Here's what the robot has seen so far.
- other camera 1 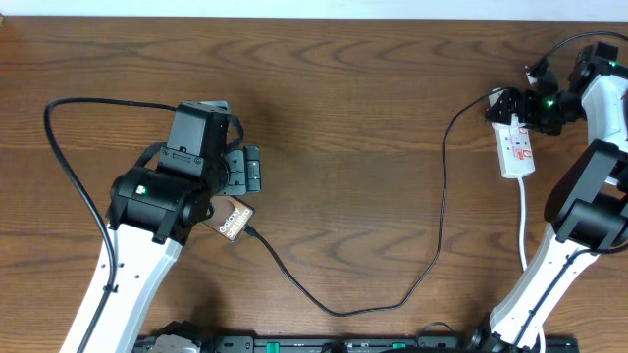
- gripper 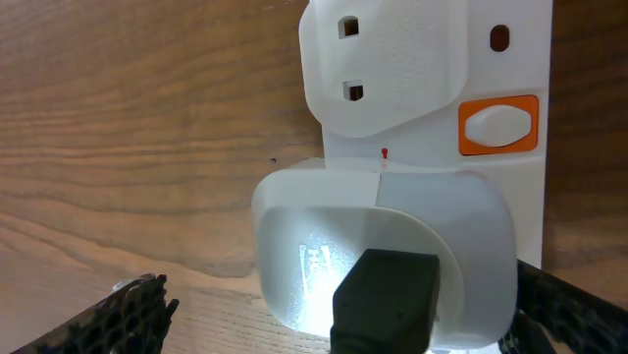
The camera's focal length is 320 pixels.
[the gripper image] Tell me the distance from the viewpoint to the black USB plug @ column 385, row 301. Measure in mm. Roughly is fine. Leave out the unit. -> 53
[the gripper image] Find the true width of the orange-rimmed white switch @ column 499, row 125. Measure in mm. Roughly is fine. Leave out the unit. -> 21
